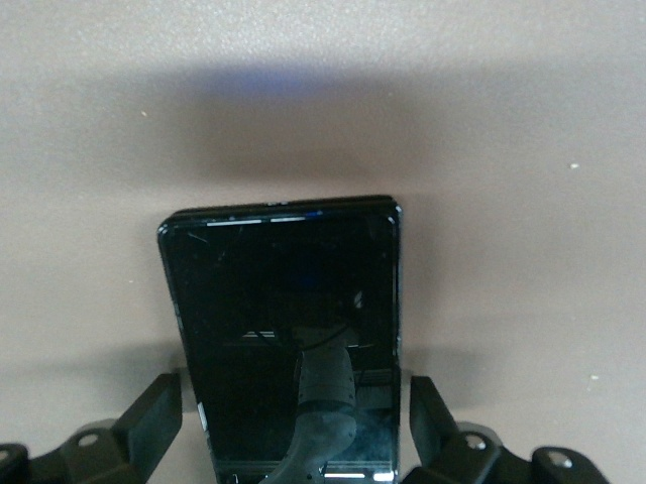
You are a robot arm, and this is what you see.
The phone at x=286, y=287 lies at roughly 12.1 centimetres from the camera.
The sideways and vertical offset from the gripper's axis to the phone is 0.2 centimetres to the left and 5.1 centimetres up.
